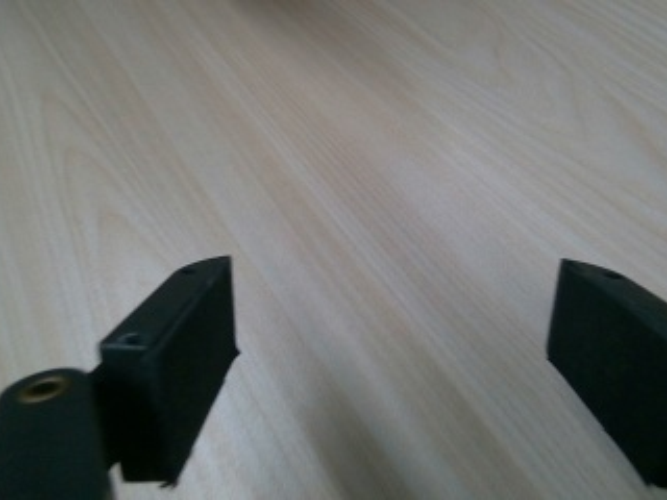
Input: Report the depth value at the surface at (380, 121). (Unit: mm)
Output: Roughly 181 millimeters.
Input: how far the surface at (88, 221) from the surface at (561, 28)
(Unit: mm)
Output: Roughly 213 millimeters.
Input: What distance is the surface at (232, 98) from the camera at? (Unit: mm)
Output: Roughly 197 millimeters.
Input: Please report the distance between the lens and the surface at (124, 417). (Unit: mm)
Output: Roughly 64 millimeters.
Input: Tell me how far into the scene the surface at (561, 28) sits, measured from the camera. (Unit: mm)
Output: Roughly 194 millimeters.
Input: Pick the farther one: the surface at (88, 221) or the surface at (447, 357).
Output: The surface at (88, 221).
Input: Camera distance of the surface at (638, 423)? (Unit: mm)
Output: Roughly 71 millimeters.
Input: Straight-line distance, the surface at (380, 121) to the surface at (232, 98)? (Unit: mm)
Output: Roughly 66 millimeters.
